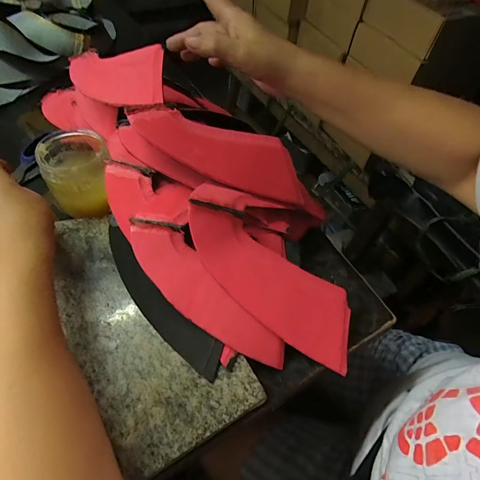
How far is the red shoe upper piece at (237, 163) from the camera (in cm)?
31.5
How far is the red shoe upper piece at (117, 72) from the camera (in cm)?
35.4
